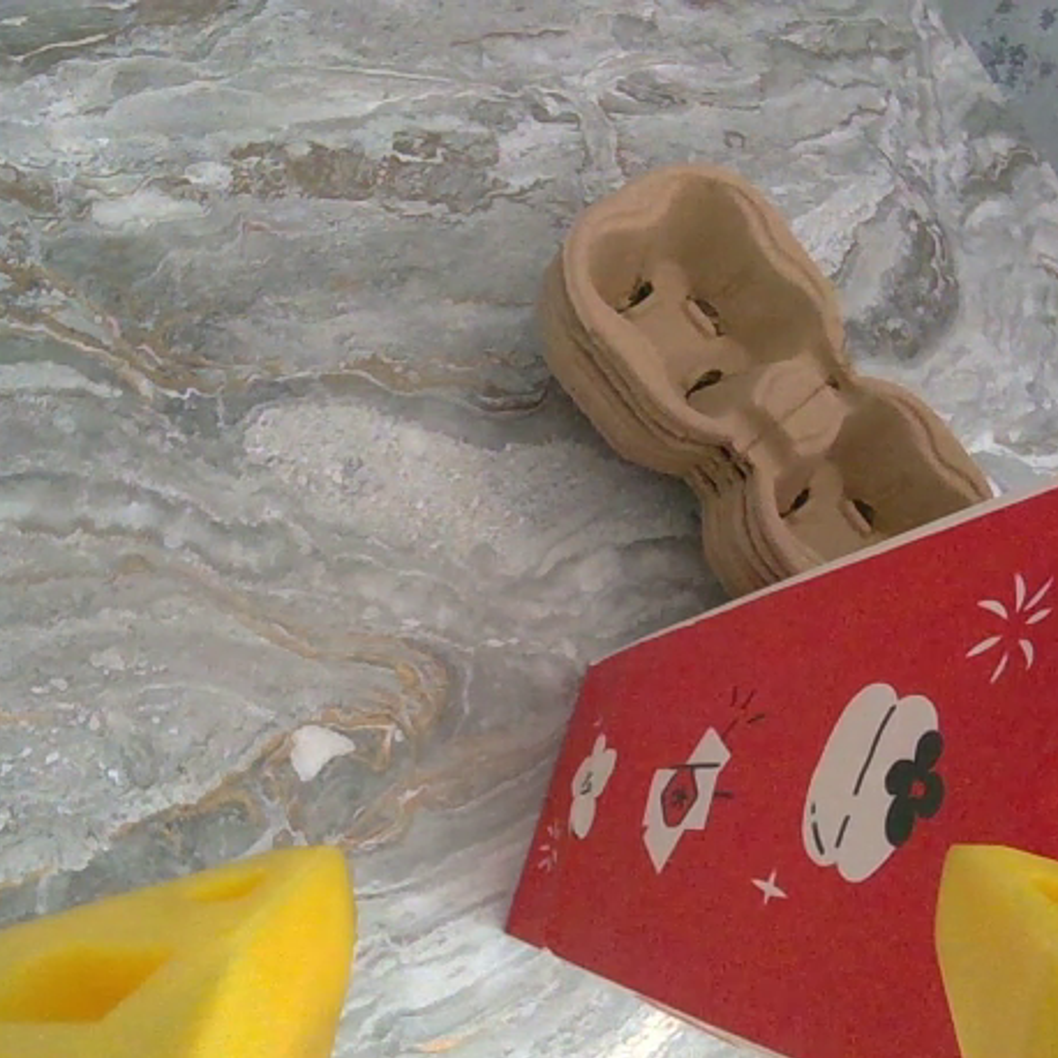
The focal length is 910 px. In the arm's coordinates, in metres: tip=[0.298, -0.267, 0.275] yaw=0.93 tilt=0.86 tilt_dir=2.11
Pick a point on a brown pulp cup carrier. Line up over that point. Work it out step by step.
Brown pulp cup carrier: pixel (691, 322)
Where the gripper would land: (355, 873)
Gap right in the image ~ 0.113 m
Gap up in the image ~ 0.224 m
Image right, in the arm's axes = (cos(yaw), sin(yaw)) = (cos(0.93), sin(0.93)) = (0.598, 0.802)
Image up, in the arm's axes = (-sin(yaw), cos(yaw)) = (-0.802, 0.598)
Move = gap right * image right + gap up * image up = 0.113 * (0.598, 0.802) + 0.224 * (-0.802, 0.598) = (-0.112, 0.225) m
Target = tip + move = (0.298, -0.267) + (-0.112, 0.225) = (0.186, -0.042) m
Distance to move = sqrt((-0.112)**2 + 0.225**2) = 0.251 m
Lined up before moving (within 0.02 m)? 0.251 >= 0.02, so no
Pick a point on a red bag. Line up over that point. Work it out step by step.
Red bag: pixel (772, 772)
Where the gripper would land: (355, 873)
Gap right in the image ~ 0.072 m
Gap up in the image ~ 0.024 m
Image right, in the arm's axes = (cos(yaw), sin(yaw)) = (cos(0.93), sin(0.93)) = (0.598, 0.802)
Image up, in the arm's axes = (-sin(yaw), cos(yaw)) = (-0.802, 0.598)
Move = gap right * image right + gap up * image up = 0.072 * (0.598, 0.802) + 0.024 * (-0.802, 0.598) = (0.024, 0.072) m
Target = tip + move = (0.298, -0.267) + (0.024, 0.072) = (0.322, -0.195) m
Distance to move = sqrt(0.024**2 + 0.072**2) = 0.076 m
Lined up before moving (within 0.02 m)? 0.076 >= 0.02, so no
